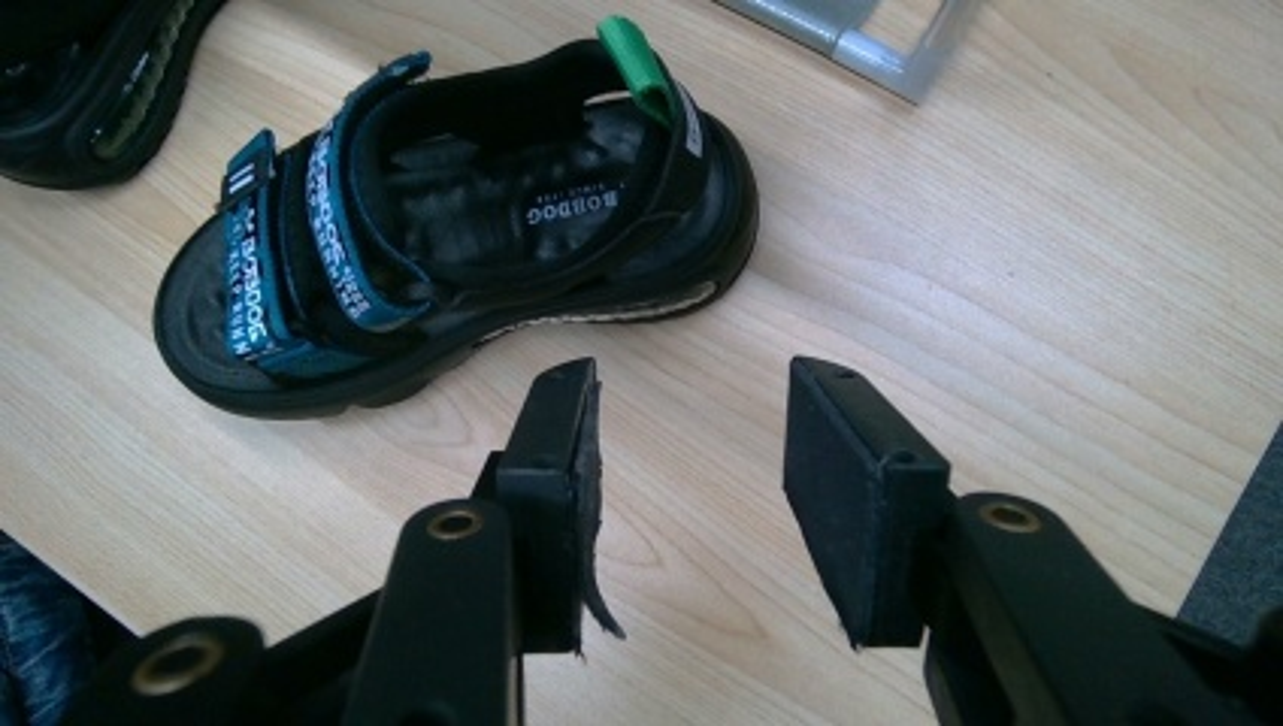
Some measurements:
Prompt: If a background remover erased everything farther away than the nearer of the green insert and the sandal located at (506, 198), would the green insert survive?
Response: Yes

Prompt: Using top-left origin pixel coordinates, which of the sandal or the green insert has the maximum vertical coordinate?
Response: The sandal

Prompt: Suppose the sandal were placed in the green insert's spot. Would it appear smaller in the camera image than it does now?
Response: No

